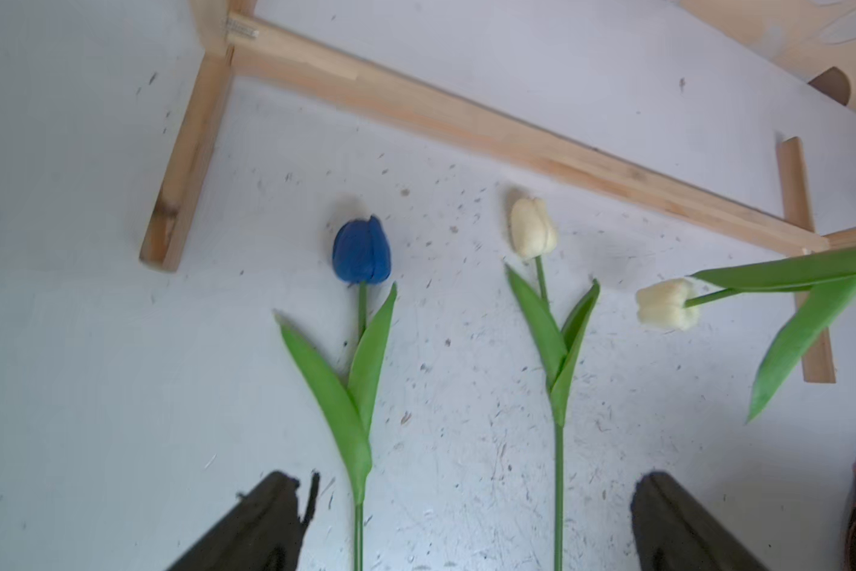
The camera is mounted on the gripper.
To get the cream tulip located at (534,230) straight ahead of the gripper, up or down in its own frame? In the tool frame, pointing straight at the cream tulip located at (534,230) requires the gripper to move down.
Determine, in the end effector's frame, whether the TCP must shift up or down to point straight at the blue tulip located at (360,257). To aim directly at the blue tulip located at (360,257), the end effector must shift, in its own frame, down.
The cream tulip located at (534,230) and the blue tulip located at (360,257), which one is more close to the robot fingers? Between the cream tulip located at (534,230) and the blue tulip located at (360,257), the closer to the fingers is the blue tulip.
